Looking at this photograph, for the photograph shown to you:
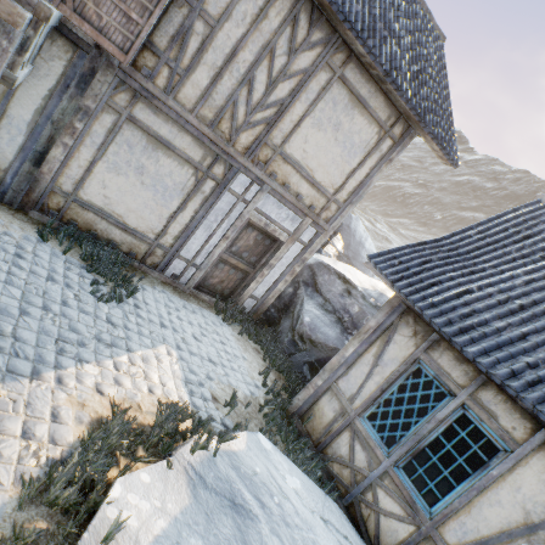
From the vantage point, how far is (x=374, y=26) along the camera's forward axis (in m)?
7.28

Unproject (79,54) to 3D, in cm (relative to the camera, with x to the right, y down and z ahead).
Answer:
(-293, -331, 564)

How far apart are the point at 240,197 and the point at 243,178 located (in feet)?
1.32

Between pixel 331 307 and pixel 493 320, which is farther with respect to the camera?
pixel 331 307

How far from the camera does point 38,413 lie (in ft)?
12.0

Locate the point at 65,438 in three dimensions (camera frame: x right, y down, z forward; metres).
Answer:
(-2.04, 1.62, 3.64)

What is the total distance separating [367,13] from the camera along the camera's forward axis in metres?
7.23

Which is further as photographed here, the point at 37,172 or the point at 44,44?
the point at 37,172

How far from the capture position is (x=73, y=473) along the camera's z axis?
3.17 metres

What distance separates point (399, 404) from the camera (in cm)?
599

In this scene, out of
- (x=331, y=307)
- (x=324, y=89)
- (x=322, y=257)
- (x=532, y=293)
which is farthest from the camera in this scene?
(x=322, y=257)

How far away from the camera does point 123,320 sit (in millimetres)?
5981

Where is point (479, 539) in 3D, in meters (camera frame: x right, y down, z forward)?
(2.34, 3.06, 4.70)

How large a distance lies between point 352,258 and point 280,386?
29753 millimetres

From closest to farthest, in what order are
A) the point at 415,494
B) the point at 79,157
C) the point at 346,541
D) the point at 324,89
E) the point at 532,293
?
the point at 346,541
the point at 415,494
the point at 532,293
the point at 79,157
the point at 324,89

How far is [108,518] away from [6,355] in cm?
204

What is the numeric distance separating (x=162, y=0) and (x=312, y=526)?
7.17 meters

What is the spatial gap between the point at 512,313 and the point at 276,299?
20.3 feet

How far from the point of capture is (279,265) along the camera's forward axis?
30.5 feet

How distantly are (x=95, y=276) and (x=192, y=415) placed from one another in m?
3.03

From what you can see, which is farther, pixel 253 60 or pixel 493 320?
pixel 253 60

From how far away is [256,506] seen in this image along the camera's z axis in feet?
13.5

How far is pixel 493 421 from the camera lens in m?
5.09
